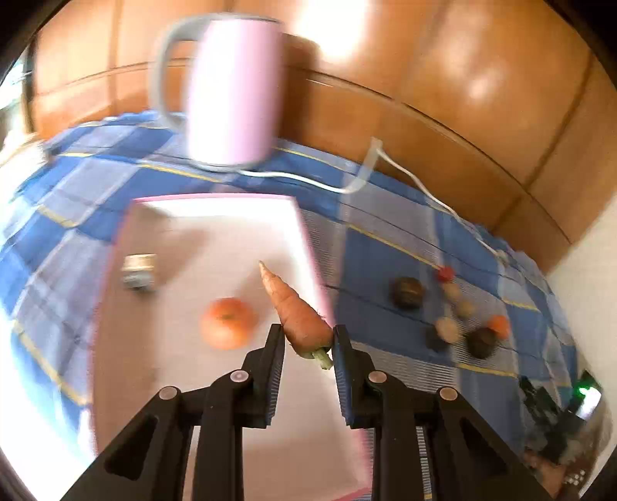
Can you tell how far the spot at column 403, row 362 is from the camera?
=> 20.9 centimetres.
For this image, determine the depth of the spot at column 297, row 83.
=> 35.5 centimetres.
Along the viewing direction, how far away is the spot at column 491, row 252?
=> 36.4 centimetres.
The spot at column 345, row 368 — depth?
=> 8.2 centimetres.
